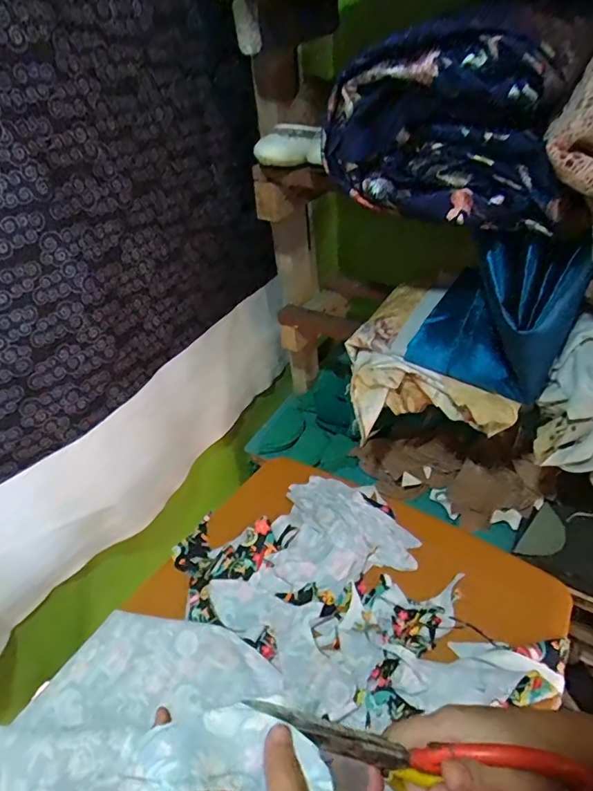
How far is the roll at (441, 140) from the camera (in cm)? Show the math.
Edge pixels: (322, 142), (544, 143)
Real size: about 24.8 cm
Size in the image = sqrt((544 - 322)^2 + (143 - 142)^2) = 222 px
Focal length: about 490 px
Depth = focal length * real size / size in the image = 490 * 24.8 / 222 = 54.7 cm
